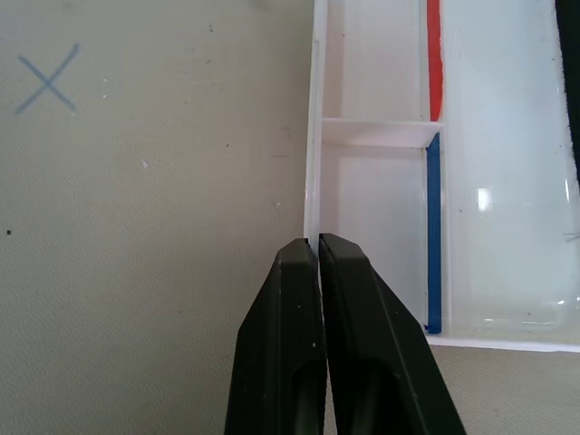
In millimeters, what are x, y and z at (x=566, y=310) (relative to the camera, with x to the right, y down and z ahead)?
(91, 30, 115)

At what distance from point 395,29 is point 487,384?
0.13m

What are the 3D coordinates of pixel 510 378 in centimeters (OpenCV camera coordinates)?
(7.0, 5.0, 10.9)

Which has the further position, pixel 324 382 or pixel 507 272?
pixel 507 272

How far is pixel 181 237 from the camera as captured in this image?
0.12 m

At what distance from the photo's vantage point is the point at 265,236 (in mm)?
122

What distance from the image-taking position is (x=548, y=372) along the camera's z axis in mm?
111

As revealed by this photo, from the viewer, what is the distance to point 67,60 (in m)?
0.14

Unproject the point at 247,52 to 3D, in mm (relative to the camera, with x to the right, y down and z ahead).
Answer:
(-15, -66, 142)

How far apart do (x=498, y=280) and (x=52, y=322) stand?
5.72 inches

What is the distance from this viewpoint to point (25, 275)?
4.58 inches

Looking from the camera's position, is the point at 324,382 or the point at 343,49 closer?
the point at 324,382

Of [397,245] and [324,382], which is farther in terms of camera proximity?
[397,245]

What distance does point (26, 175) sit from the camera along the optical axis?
12.6 cm

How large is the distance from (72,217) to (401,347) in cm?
11.4

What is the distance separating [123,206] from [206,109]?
0.05 metres

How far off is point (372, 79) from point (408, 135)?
29 mm

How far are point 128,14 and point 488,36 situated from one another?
145 millimetres

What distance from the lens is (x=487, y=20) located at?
0.458ft

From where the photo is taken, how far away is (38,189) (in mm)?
125

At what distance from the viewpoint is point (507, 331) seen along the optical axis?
0.11 meters
